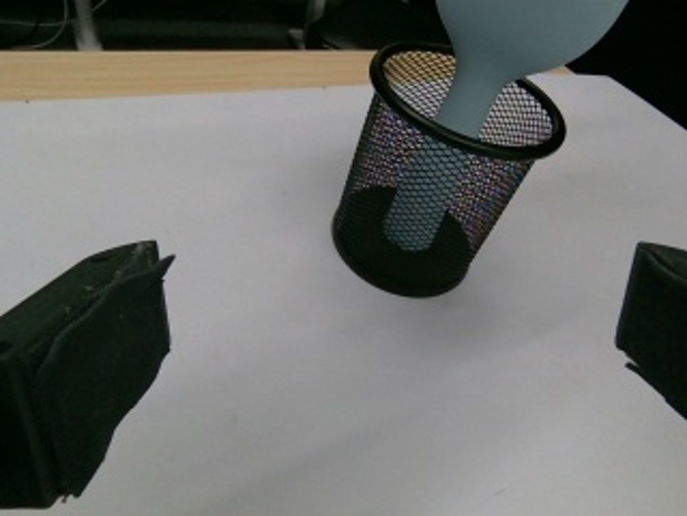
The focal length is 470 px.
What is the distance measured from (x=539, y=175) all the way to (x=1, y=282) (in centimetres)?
34.9

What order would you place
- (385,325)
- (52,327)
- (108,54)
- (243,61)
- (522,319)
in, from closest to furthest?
(52,327) → (385,325) → (522,319) → (108,54) → (243,61)

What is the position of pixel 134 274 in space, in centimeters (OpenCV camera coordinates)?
(-3.5, 0.3, 8.0)

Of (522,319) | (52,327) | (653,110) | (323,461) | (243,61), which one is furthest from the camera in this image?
(653,110)

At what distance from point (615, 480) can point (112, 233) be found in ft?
0.864

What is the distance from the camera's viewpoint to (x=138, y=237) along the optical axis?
0.235 m

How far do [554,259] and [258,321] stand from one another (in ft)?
0.644

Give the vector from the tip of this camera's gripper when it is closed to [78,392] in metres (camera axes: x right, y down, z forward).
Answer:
(-0.052, 0.017, -0.045)

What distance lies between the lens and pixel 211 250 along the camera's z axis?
0.785ft

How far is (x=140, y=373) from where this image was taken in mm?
82

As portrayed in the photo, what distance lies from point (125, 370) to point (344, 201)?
182mm

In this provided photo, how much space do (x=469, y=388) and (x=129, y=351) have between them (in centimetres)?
17.7

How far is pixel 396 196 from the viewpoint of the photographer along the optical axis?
0.208 metres

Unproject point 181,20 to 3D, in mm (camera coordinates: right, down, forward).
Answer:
(-594, -872, 1728)

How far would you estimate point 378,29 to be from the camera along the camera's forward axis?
3.370 feet

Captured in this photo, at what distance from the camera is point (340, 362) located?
21.3cm

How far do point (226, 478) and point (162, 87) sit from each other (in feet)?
0.975

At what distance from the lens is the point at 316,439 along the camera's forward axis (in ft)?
0.615

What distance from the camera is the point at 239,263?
9.39 inches

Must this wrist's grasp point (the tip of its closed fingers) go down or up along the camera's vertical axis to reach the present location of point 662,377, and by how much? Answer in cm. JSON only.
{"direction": "down", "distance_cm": 1.7}

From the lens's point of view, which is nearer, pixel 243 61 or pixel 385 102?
pixel 385 102

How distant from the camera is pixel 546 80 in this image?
1.615 ft

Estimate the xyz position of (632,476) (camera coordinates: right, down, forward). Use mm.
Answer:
(133, 100, 207)

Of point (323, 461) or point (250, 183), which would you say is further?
point (250, 183)

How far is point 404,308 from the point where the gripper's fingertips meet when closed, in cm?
13.5

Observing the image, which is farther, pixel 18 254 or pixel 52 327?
pixel 18 254

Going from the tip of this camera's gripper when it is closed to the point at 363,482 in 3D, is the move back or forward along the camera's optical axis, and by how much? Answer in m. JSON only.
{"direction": "forward", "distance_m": 0.069}
